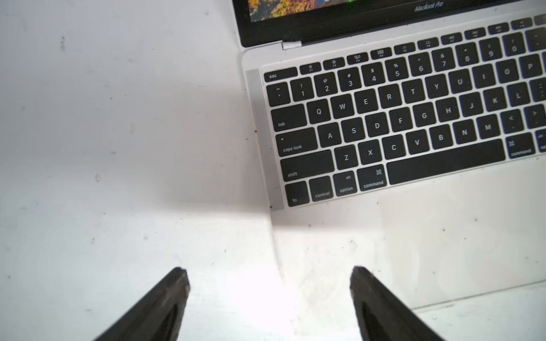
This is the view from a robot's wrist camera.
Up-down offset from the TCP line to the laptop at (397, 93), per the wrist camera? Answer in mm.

68mm up.

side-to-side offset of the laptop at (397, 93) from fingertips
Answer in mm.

101mm to the right.

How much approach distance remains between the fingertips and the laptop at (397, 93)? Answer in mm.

99mm.

